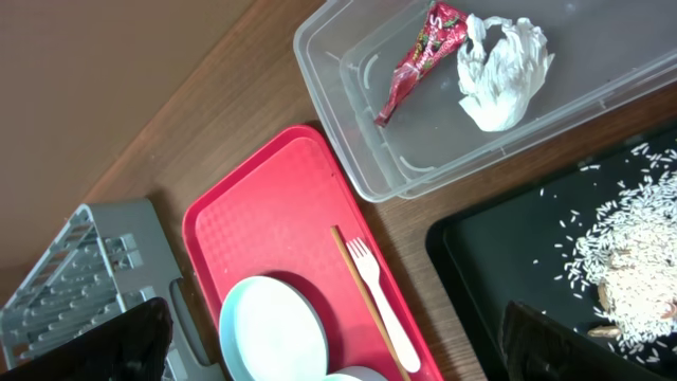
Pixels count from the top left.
* **side shift to align with the red wrapper at [440, 38]:** 10.4 cm right
* **the fork at [361, 253] distance to camera:** 40.6 cm
* **depth at the red wrapper at [440, 38]:** 34.4 cm
* **the fork at [361, 253] offset from gripper (L/R):** 2.9 cm right
